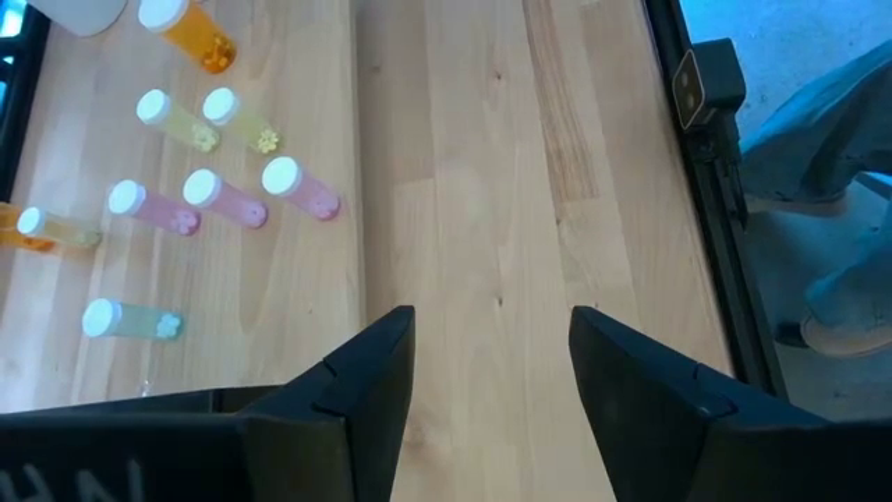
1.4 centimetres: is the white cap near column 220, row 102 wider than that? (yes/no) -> yes
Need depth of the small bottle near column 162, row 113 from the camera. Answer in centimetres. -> about 34.6 centimetres
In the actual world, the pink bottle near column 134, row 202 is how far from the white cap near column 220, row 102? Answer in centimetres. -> about 9.7 centimetres
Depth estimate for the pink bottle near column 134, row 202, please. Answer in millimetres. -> about 327 millimetres
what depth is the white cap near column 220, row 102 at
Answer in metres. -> about 0.330 metres
